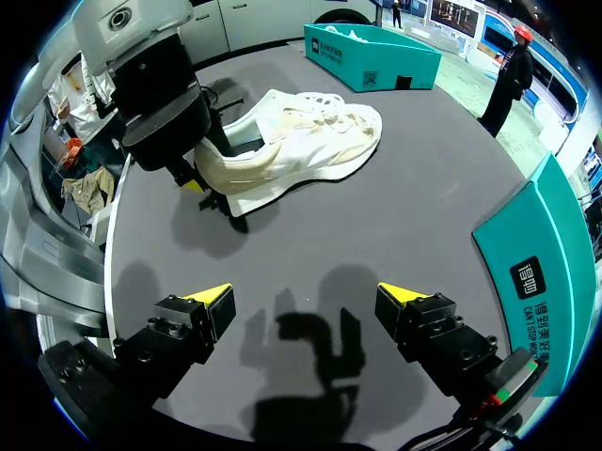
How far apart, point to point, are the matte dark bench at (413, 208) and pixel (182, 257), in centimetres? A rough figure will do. That's roughly 34 centimetres.
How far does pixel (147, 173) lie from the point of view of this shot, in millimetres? Somewhere near 336 millimetres.
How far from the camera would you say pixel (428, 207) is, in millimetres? Roughly 255 millimetres from the viewpoint.
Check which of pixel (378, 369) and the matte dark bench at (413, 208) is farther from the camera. The matte dark bench at (413, 208) is more distant.
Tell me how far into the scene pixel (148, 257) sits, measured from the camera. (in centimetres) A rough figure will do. It's about 24 centimetres away.
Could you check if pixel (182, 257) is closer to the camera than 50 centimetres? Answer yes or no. Yes
